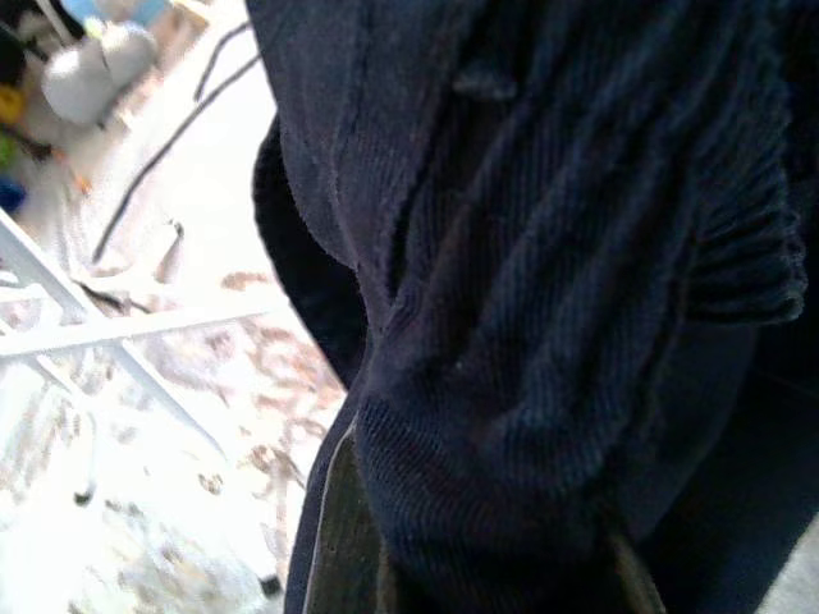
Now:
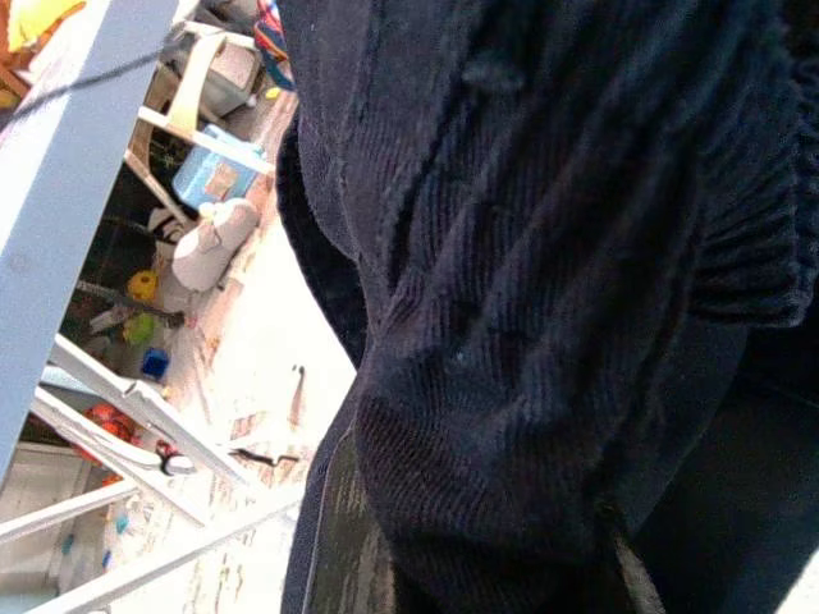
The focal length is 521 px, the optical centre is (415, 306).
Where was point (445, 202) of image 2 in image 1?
moved
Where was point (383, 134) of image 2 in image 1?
moved
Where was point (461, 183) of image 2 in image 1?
moved
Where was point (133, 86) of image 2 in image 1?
out of view
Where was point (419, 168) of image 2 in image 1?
moved
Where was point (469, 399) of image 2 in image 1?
moved
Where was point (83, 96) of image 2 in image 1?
out of view
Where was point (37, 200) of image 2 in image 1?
out of view
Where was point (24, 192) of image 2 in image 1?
out of view
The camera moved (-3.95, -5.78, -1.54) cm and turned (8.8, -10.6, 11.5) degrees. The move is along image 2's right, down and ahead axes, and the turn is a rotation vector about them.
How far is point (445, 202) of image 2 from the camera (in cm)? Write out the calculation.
Same point in image 1: it moved, so can't triangulate
Depth ≈ 5.5 cm
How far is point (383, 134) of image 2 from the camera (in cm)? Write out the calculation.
Same point in image 1: it moved, so can't triangulate
Depth ≈ 5.8 cm
